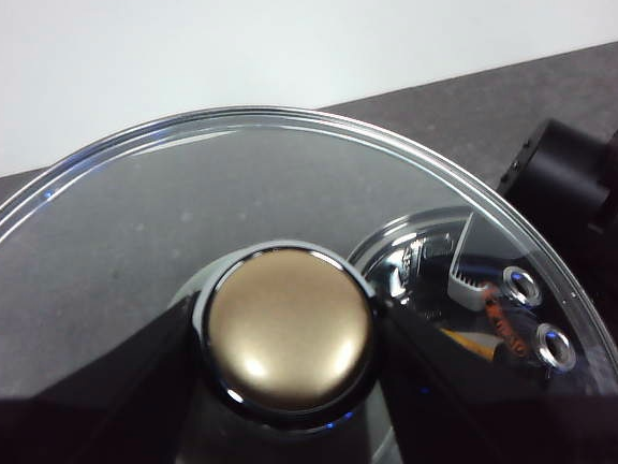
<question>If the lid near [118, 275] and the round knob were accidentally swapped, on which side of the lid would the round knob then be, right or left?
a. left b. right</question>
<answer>a.</answer>
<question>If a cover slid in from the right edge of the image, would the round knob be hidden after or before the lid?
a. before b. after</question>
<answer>a.</answer>
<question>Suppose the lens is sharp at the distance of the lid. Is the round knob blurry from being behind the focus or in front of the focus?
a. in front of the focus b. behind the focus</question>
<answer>a.</answer>
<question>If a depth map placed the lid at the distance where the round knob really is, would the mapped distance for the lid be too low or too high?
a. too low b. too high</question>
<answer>a.</answer>
